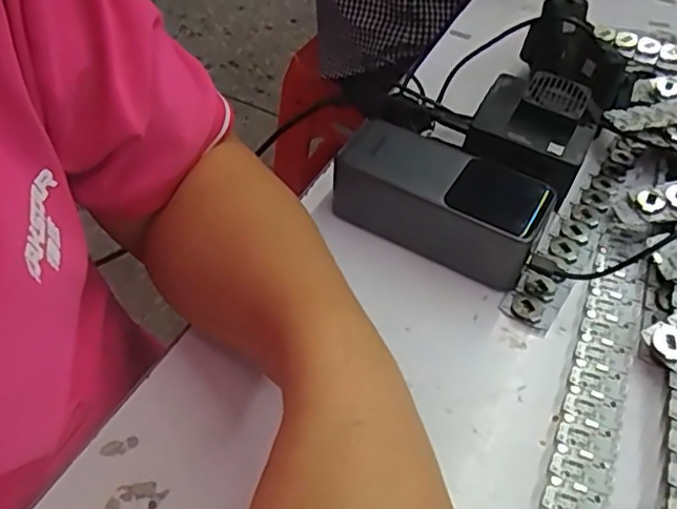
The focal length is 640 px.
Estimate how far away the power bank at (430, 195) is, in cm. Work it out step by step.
Edge pixels: (336, 156), (534, 245)
True span ~ 13.7 cm
Span in the image = sqrt((534 - 336)**2 + (245 - 156)**2) = 217 px
Distance from the camera = focal length * true span / span in the image = 640 * 13.7 / 217 = 40.4 cm
